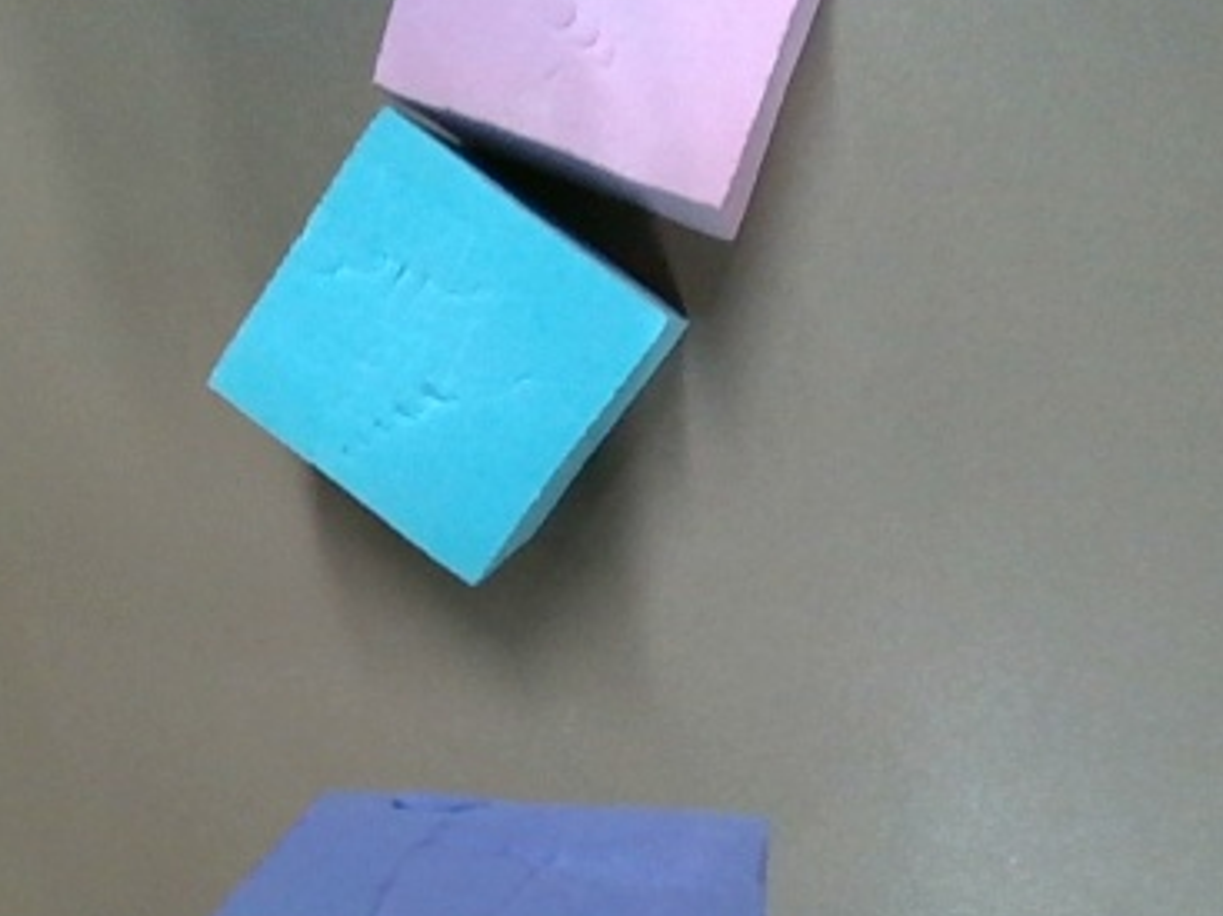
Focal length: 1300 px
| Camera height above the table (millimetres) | 284 |
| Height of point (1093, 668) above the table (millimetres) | 0 |
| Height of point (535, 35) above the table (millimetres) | 60 |
